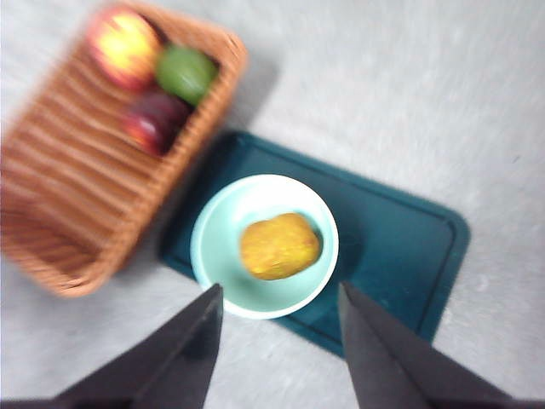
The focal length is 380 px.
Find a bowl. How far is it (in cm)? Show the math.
Position in the image: (220, 264)
Endpoints: (215, 196), (315, 297)
Size in the image = sqrt((315 - 215)^2 + (297 - 196)^2) = 142 px
Actual size: about 12.2 cm
Distance from the camera = focal length * actual size / size in the image = 380 * 12.2 / 142 = 32.6 cm
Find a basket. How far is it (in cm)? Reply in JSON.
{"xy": [77, 214], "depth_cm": 40.8}
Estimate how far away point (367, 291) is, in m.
0.34
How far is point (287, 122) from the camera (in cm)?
42.1
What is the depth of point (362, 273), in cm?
34.9
